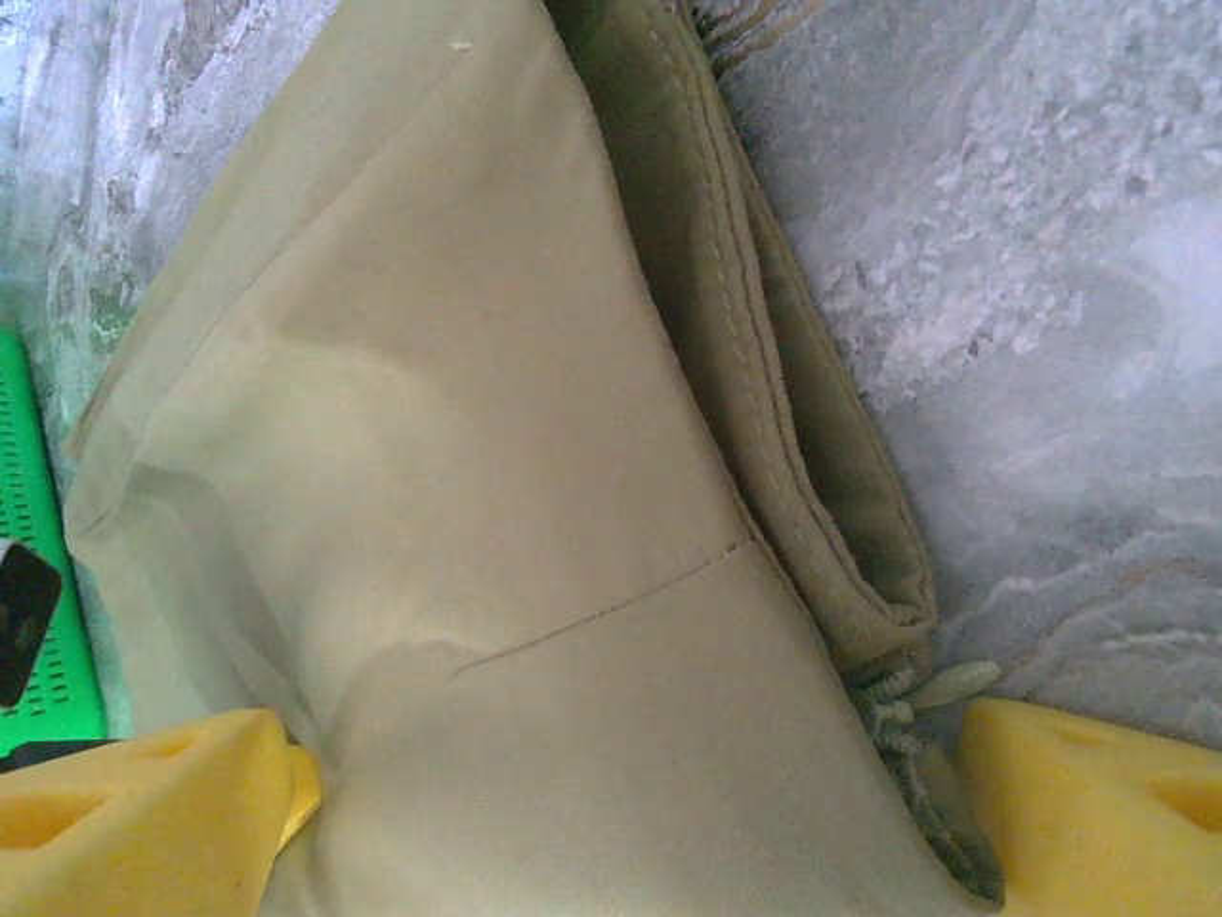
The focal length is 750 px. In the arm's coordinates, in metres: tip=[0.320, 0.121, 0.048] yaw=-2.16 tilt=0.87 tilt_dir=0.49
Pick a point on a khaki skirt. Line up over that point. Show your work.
Khaki skirt: at (480, 476)
Going straight down, the gripper lands at: (730, 692)
Gap right in the picture ≈ -0.064 m
Gap up in the picture ≈ 0.028 m
Picture right, in the arm's axes = (cos(yaw), sin(yaw)) = (cos(-2.16), sin(-2.16)) = (-0.556, -0.831)
Picture up, in the arm's axes = (-sin(yaw), cos(yaw)) = (0.831, -0.556)
Move = gap right × picture right + gap up × picture up = -0.064 × (-0.556, -0.831) + 0.028 × (0.831, -0.556) = (0.059, 0.038) m
Target = tip + move = (0.320, 0.121) + (0.059, 0.038) = (0.379, 0.159) m
Length of the move = √(0.059² + 0.038²) = 0.070 m
Lined up already (within 0.02 m)? 0.070 ≥ 0.02, so no
